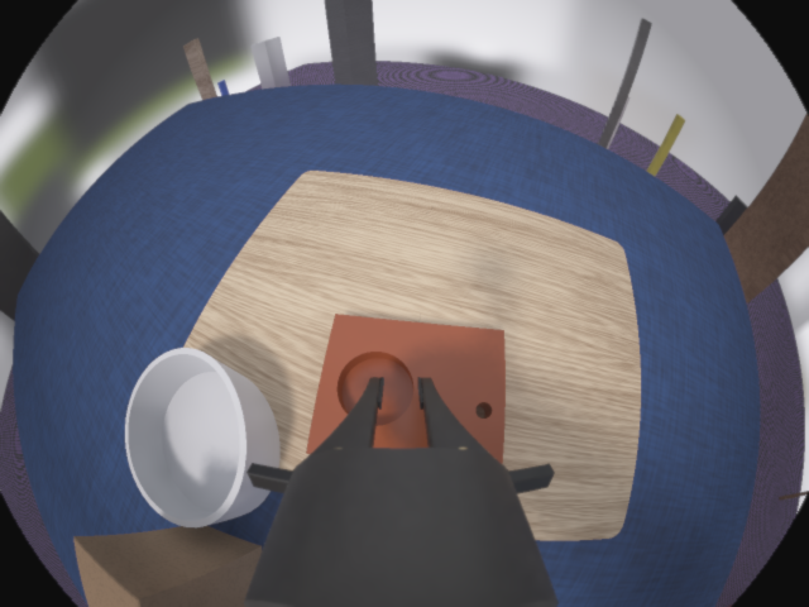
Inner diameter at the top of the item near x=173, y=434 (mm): 113
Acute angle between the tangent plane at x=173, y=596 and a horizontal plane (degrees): 90
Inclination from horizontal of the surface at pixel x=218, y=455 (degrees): 0
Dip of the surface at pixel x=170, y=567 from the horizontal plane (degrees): 90
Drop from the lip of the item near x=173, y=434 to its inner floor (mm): 39
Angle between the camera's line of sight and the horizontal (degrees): 61
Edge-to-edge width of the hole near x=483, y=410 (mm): 11
